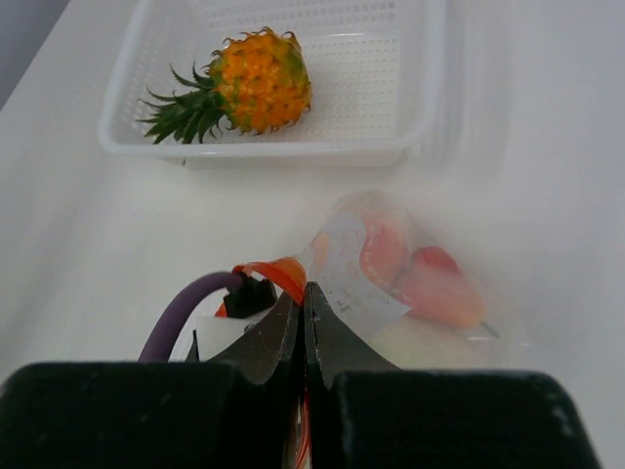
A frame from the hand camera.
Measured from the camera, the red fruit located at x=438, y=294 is 0.328 metres away.
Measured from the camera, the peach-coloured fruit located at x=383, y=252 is 0.344 metres away.
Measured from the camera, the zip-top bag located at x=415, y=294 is 0.329 metres away.
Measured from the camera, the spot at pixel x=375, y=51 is 0.473 metres away.
